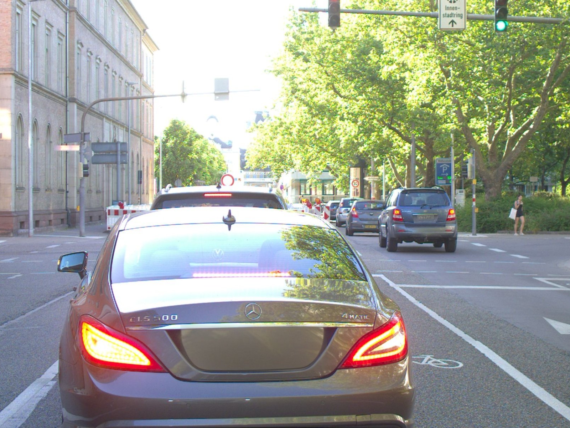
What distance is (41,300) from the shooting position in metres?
18.2

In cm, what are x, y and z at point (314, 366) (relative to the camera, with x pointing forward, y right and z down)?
(577, 14, 71)

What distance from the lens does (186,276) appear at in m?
6.50

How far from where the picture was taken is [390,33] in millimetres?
55976

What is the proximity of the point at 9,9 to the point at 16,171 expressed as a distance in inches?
228

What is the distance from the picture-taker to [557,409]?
890cm

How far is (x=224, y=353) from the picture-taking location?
5.70 m

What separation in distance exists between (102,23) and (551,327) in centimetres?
4962

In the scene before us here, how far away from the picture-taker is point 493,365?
11209 millimetres

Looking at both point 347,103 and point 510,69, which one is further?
point 347,103

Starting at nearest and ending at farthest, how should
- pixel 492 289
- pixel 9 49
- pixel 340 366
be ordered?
pixel 340 366
pixel 492 289
pixel 9 49

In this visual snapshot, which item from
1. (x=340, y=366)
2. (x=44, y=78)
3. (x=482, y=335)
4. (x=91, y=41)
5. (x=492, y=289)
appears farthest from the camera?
(x=91, y=41)

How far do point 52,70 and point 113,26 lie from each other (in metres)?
17.1

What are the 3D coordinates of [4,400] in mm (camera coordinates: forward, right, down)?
(9298, -2142, 1410)

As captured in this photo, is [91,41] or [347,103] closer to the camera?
[91,41]

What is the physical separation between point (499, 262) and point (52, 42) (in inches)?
1074

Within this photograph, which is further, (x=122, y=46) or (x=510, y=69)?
(x=122, y=46)

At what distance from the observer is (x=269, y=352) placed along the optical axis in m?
5.77

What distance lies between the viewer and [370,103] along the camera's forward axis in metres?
67.2

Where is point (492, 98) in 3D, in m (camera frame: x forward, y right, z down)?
(53.59, 9.10, -5.03)

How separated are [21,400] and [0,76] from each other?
36.4 meters

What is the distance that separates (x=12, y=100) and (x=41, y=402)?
3634 centimetres

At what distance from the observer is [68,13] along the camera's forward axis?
5394 cm
